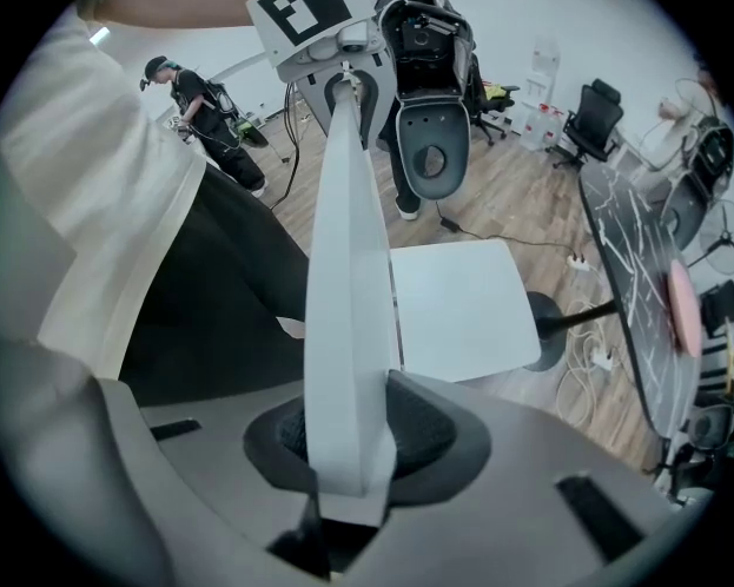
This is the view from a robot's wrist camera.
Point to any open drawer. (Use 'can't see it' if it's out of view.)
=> can't see it
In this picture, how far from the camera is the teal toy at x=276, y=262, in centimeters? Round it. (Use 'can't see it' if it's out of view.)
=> can't see it
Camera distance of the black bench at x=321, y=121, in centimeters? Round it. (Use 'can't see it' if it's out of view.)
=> can't see it
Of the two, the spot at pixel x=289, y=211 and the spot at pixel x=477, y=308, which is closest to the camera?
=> It looks like the spot at pixel x=477, y=308 is nearer.
